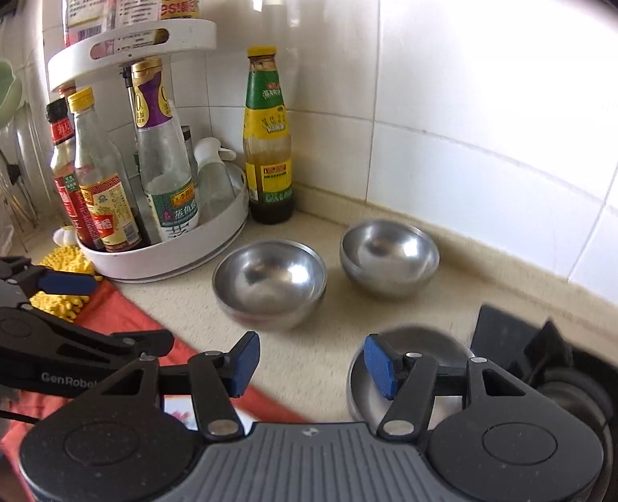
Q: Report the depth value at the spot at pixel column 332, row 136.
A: Roughly 16.2 inches.
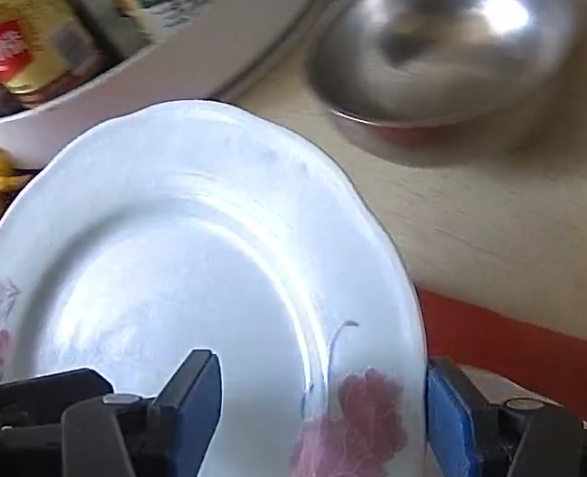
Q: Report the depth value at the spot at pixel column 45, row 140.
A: Roughly 14.2 inches.
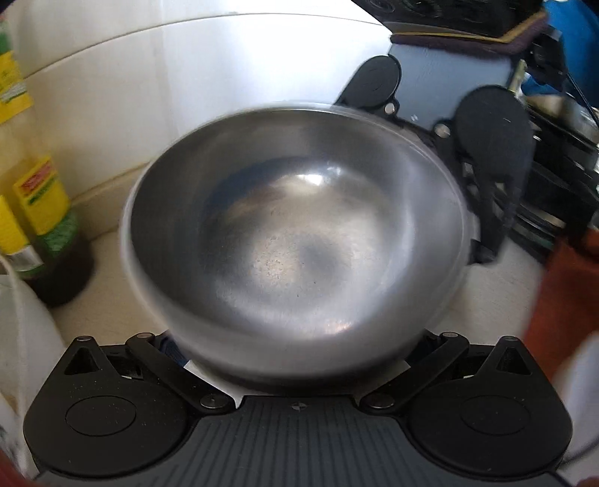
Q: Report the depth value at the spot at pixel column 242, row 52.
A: Roughly 9.0 inches.
